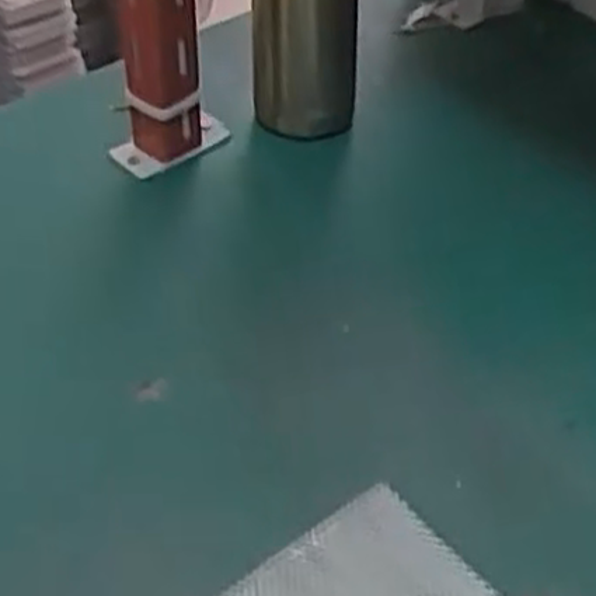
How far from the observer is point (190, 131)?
0.68 meters

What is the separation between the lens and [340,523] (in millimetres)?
485

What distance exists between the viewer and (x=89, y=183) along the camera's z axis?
0.70m

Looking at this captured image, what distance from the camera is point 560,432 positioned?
52.7cm

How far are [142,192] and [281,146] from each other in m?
0.10

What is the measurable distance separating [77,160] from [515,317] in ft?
1.03

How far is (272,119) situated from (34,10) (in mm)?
434

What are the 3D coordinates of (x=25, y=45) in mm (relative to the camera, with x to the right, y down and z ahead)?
(-274, -255, 1038)

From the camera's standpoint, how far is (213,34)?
83.3cm

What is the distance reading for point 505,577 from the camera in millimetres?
474

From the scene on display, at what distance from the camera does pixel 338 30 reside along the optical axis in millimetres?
653

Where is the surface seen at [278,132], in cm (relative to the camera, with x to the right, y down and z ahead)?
(-1.3, -11.5, 70.8)

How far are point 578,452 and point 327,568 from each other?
0.481 feet

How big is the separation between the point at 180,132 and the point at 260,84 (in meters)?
0.07

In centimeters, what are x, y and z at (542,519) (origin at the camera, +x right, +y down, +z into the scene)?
(11.8, 10.7, 49.5)

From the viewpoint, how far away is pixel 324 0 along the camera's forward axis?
2.101 ft

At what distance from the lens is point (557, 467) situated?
0.51 m
